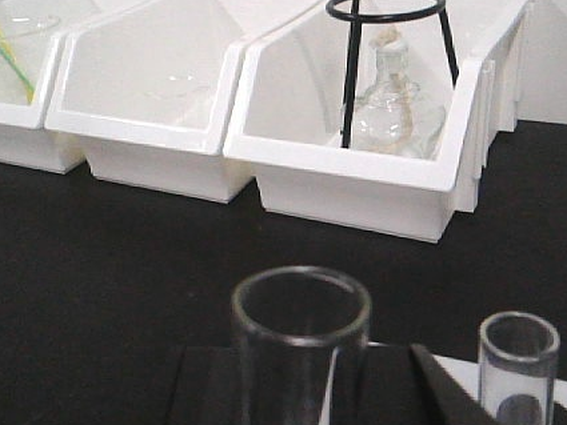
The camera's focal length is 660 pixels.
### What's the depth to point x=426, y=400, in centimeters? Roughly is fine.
10 centimeters

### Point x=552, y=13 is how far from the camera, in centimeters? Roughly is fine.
53 centimeters

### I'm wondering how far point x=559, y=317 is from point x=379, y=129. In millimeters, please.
188 millimeters

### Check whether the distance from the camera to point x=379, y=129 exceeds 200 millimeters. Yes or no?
Yes

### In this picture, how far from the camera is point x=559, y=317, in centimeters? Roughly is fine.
36 centimeters

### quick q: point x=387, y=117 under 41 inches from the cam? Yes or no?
Yes

